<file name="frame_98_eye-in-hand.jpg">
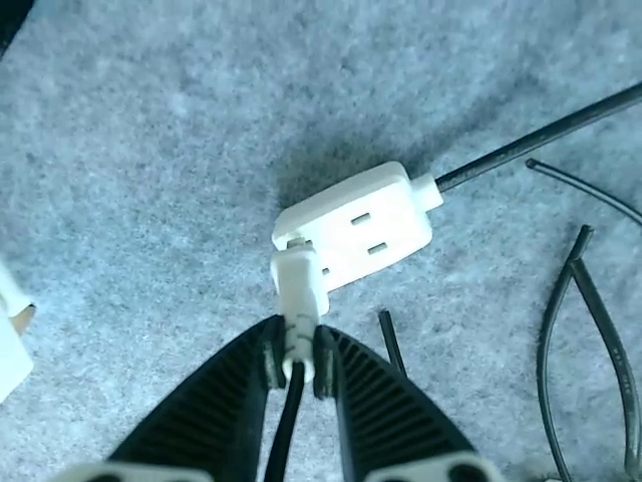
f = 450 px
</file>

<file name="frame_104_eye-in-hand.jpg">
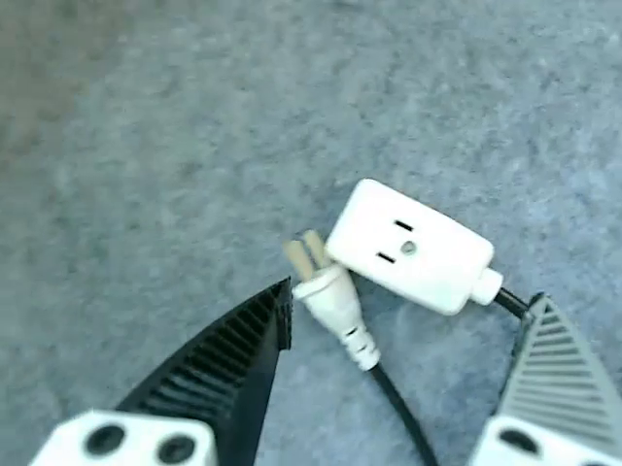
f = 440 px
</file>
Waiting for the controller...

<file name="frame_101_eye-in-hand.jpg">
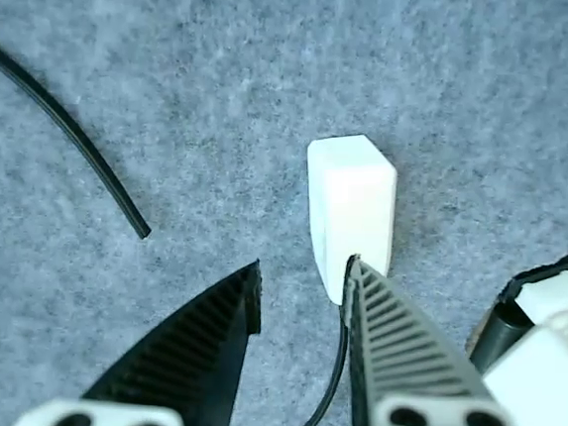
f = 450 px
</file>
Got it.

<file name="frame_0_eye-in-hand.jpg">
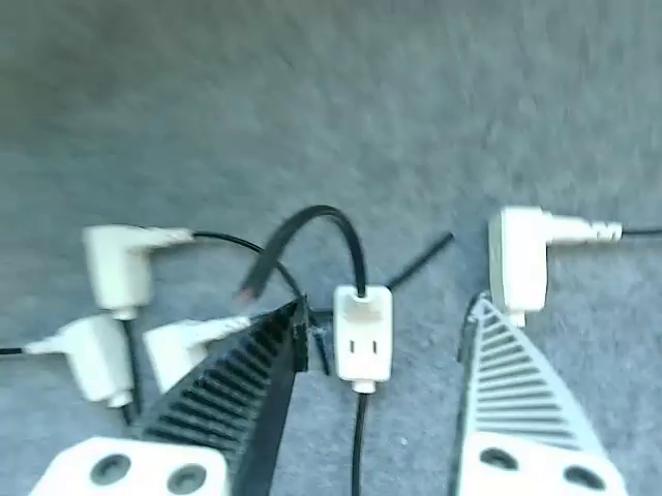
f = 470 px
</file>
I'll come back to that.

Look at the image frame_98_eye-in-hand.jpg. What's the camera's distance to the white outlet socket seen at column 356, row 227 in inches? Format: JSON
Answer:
{"value_in": 5.7}
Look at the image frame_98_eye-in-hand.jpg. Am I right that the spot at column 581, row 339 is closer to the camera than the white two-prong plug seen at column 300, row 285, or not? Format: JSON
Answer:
{"value": false}
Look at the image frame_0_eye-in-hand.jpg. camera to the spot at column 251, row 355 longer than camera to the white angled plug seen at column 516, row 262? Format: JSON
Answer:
{"value": false}
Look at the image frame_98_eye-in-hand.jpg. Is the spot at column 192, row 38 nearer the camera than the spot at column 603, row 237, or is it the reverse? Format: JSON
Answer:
{"value": "spot at column 192, row 38"}
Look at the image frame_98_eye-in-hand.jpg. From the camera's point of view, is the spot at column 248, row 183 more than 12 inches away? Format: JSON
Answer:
{"value": false}
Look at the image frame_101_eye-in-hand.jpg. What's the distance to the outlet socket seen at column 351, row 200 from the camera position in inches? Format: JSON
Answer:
{"value_in": 4.9}
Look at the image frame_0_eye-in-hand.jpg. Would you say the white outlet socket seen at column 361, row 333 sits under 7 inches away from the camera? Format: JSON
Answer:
{"value": false}
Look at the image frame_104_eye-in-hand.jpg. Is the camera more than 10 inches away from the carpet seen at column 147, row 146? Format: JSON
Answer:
{"value": false}
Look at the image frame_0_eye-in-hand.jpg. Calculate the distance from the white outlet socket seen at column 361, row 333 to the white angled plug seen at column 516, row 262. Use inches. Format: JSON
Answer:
{"value_in": 3.3}
